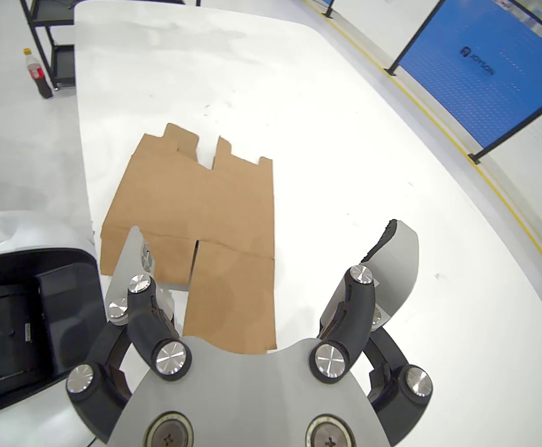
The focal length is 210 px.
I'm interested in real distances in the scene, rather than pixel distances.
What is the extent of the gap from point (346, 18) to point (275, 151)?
382.0cm

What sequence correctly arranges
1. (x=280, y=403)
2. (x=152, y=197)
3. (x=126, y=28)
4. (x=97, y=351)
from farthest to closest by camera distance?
(x=126, y=28) > (x=152, y=197) > (x=97, y=351) > (x=280, y=403)

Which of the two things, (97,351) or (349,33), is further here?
(349,33)

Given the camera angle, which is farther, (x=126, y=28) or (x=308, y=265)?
(x=126, y=28)

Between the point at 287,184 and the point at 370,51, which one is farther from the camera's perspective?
the point at 370,51

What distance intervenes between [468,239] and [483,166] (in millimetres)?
2764

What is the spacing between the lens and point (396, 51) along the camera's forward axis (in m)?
2.421

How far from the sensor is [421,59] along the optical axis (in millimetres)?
2242

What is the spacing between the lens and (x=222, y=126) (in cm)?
28.2

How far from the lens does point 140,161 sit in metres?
0.212

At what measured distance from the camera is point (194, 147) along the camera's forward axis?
0.247 meters

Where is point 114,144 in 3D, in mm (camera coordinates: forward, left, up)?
(216, 174, 87)

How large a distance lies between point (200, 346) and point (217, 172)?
0.676 feet

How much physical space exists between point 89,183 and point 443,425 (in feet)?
1.417

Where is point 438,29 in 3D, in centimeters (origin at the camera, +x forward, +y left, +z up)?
(199.2, -178.1, 204.2)

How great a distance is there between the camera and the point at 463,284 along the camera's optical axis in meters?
0.306

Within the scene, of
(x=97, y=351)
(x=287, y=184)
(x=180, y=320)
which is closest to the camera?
(x=97, y=351)

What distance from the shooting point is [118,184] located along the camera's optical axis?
7.98 inches

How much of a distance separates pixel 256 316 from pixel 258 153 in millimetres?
199

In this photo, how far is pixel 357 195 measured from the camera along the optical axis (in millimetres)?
313

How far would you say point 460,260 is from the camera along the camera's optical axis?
1.075ft

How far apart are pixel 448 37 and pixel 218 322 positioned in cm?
327.8

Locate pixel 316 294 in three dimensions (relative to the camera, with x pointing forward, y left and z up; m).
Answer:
(0.225, -0.044, -0.074)
